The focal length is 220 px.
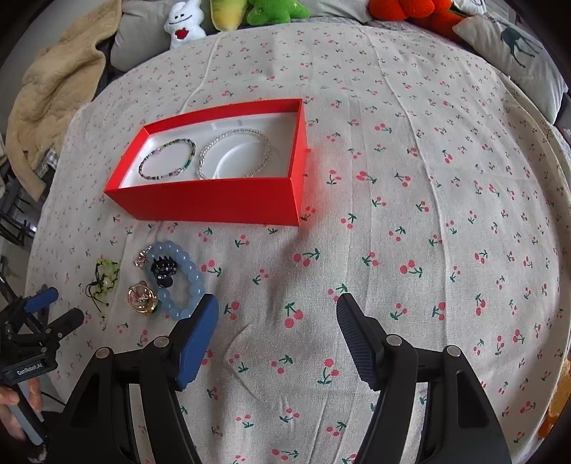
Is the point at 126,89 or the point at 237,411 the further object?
the point at 126,89

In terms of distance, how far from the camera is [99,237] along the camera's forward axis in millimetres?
201

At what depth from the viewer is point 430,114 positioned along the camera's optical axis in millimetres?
191

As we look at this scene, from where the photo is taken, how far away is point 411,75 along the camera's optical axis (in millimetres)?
223

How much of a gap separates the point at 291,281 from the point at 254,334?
4.6 cm

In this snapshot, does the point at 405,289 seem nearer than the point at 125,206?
Yes

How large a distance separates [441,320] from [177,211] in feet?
0.744

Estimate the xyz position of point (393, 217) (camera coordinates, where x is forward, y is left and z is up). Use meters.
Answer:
(0.154, -0.089, 0.019)

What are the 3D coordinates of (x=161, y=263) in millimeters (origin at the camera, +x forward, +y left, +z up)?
(167, 101, -19)

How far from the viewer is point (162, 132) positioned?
0.193 metres

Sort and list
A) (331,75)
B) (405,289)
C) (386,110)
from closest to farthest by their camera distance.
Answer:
(405,289), (386,110), (331,75)

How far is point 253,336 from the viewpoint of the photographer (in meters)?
0.141

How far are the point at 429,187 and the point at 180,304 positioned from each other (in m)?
0.235

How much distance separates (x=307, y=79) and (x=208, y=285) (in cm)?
28.6

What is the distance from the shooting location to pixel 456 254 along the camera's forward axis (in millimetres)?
133

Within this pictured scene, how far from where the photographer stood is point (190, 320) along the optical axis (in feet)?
0.292

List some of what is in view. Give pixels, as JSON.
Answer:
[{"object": "clear crystal bracelet", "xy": [234, 154]}, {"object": "gold wire-cage ornament", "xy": [143, 300]}, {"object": "pale blue round-bead bracelet", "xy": [178, 278]}, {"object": "dark multicolour beaded bracelet", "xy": [168, 159]}]

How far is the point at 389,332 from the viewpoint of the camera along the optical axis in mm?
125
